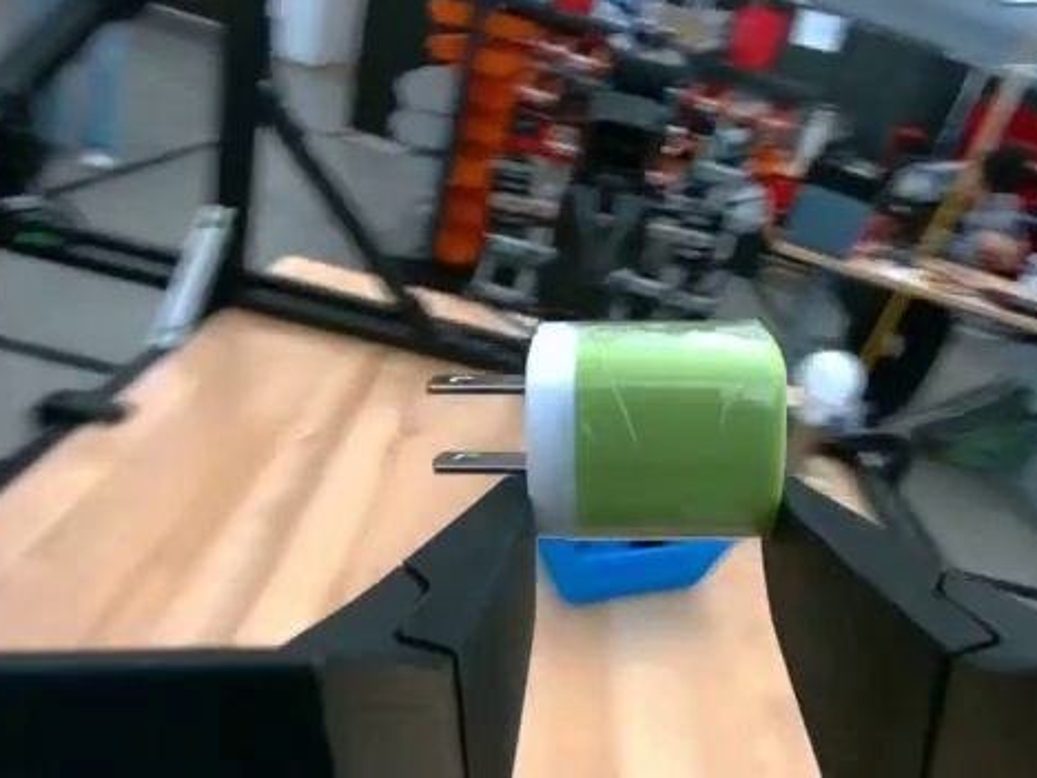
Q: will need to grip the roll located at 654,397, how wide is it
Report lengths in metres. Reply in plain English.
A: The roll located at 654,397 measures 0.034 m across.
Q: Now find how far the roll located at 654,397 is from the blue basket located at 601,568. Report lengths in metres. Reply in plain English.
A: In the real scene, the blue basket located at 601,568 and the roll located at 654,397 are separated by 0.430 m, point to point.
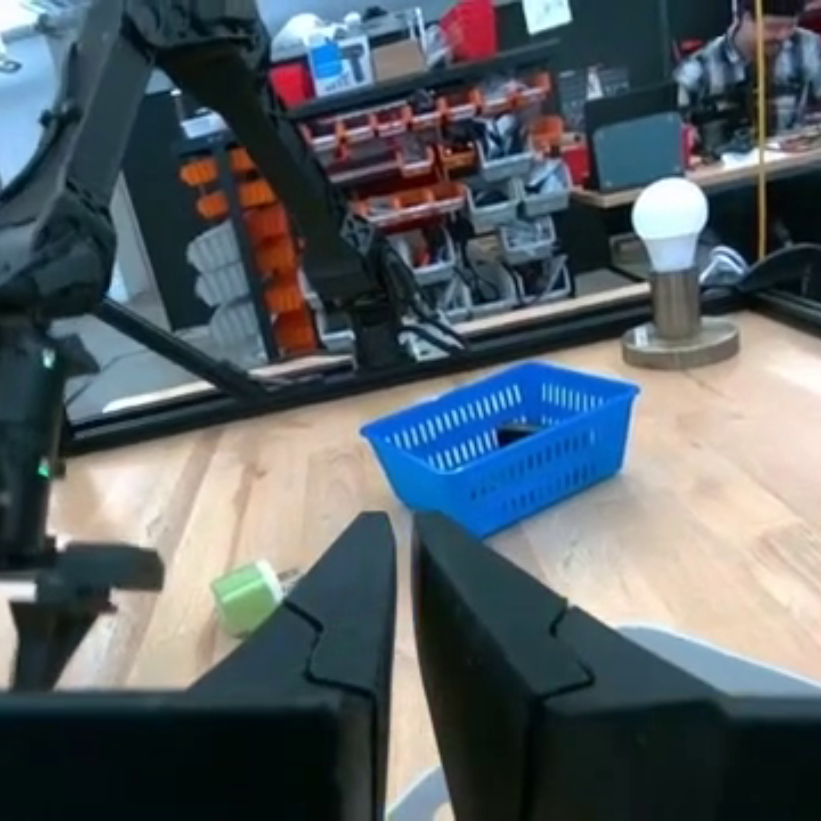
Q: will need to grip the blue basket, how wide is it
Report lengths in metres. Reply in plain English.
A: The blue basket measures 0.162 m across.
